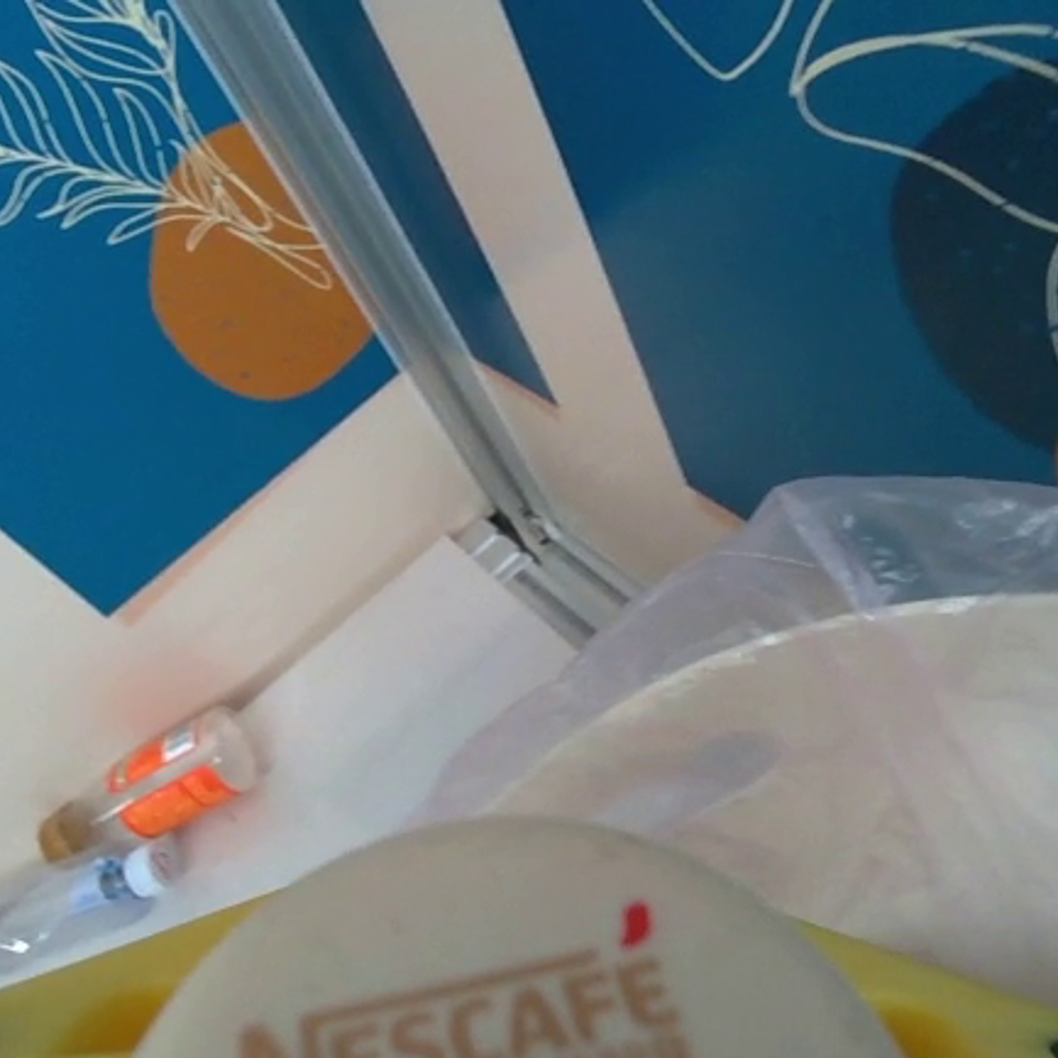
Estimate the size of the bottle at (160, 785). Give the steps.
Real size ~ 16.0 cm
Edges: (43, 850), (245, 740)
Size in the image = sqrt((245 - 43)**2 + (850 - 740)**2) = 230 px
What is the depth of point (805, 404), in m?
0.334
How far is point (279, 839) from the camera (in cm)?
61.7
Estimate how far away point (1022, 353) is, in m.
0.234
